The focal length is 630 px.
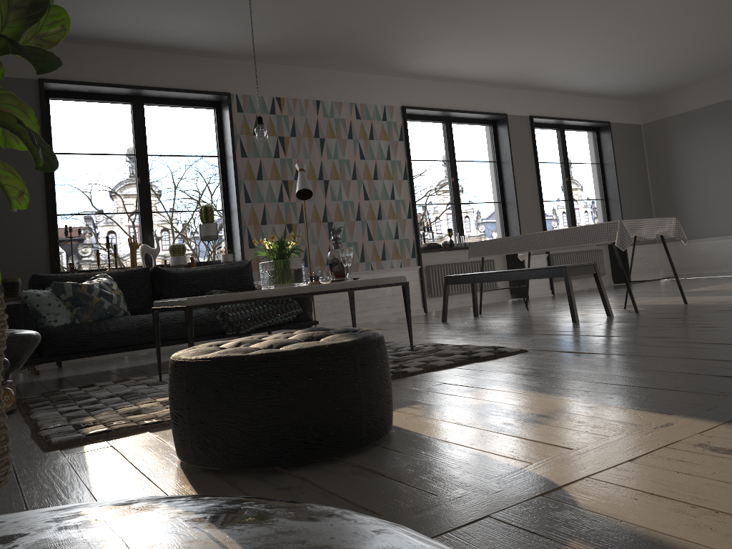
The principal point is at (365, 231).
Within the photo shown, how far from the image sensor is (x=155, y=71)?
6.38m

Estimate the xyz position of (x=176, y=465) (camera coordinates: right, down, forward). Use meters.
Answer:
(-0.59, 0.73, 1.96)

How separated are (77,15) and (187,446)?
15.6 ft

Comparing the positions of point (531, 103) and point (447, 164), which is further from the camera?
point (531, 103)

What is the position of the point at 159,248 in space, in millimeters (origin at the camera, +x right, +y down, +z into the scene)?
(-2047, 169, 6257)

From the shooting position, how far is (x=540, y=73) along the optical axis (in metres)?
8.45

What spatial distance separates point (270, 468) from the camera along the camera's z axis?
6.08 ft

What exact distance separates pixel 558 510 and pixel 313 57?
6.30m

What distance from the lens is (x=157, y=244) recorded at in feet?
20.6

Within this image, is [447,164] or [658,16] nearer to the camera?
[658,16]

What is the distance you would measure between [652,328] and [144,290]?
12.3ft

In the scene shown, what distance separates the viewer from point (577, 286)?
32.1ft

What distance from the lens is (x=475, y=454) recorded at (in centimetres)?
177

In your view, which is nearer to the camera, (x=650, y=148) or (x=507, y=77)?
(x=507, y=77)

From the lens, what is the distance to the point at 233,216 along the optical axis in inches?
265

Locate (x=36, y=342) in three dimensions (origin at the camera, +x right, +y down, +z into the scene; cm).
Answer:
(-175, 59, 335)

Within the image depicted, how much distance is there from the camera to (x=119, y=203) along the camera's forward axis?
3576 cm

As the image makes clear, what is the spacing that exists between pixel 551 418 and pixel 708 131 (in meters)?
9.23

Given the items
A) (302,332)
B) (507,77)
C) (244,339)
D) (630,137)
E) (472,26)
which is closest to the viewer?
(244,339)

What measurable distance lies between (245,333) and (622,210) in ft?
24.3

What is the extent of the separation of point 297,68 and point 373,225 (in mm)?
2019

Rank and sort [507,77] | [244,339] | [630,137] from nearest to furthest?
[244,339] → [507,77] → [630,137]

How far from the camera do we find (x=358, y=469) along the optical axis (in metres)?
1.74
